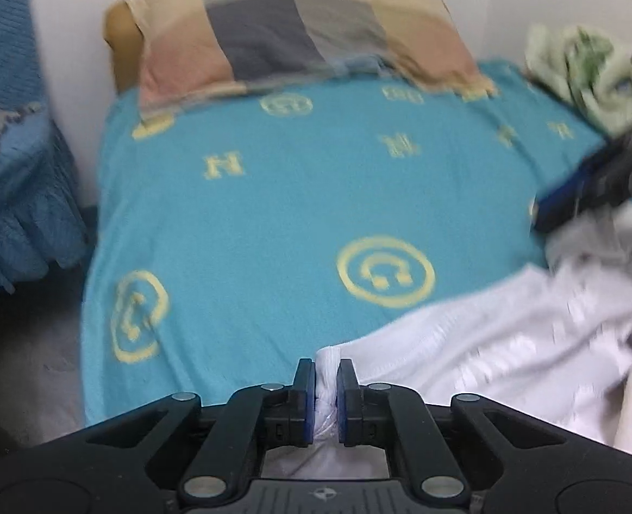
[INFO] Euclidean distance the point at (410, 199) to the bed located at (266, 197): 13.0 cm.
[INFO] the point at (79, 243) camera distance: 62.2 cm.
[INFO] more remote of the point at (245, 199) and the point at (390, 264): The point at (245, 199).
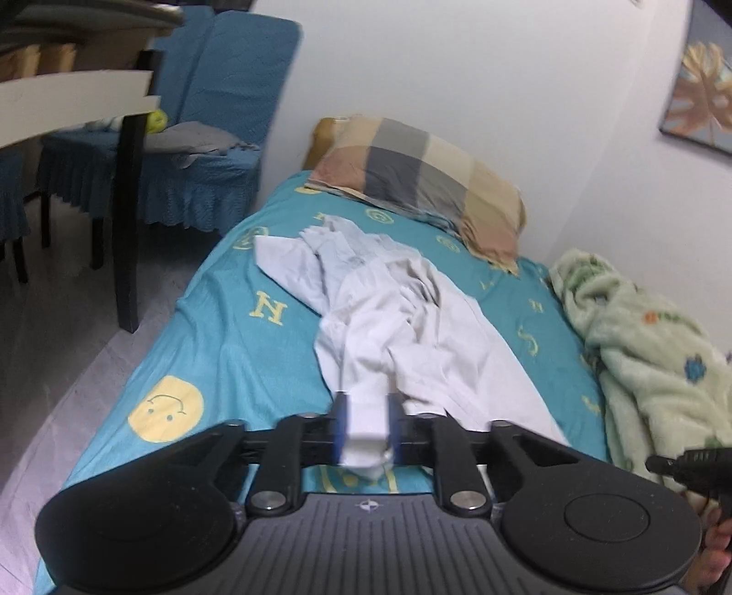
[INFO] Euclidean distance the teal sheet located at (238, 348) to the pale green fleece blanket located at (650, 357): 64.4 cm.
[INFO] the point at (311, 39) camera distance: 91.7 cm.
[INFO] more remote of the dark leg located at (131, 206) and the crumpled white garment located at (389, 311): The dark leg.
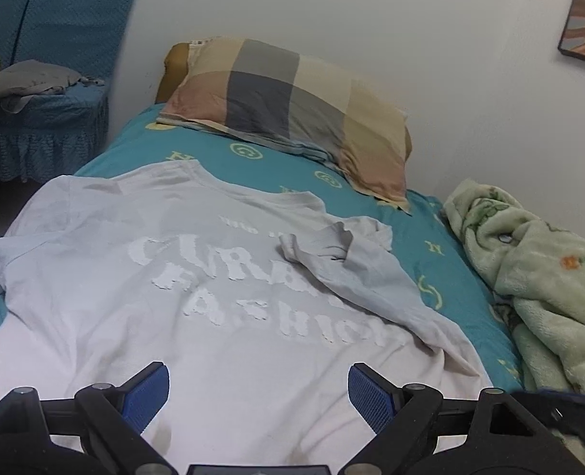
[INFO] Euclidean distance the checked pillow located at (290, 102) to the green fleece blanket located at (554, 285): 73.6 cm.
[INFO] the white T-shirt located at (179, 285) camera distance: 29.0 cm.
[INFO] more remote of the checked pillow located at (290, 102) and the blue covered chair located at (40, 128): The checked pillow.
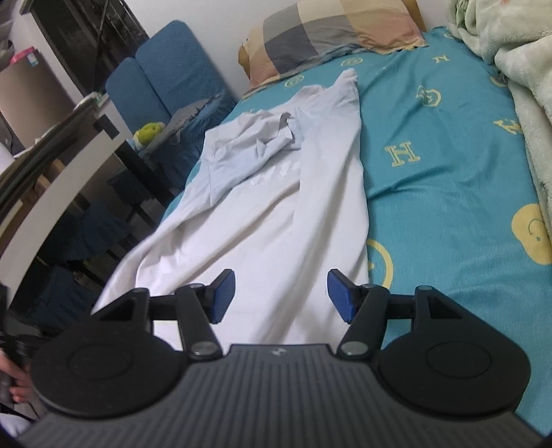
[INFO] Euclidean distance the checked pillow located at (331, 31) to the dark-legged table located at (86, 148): 91.5 cm.
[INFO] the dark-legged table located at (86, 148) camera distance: 61.1 cm.
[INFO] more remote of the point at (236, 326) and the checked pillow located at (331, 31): The checked pillow located at (331, 31).
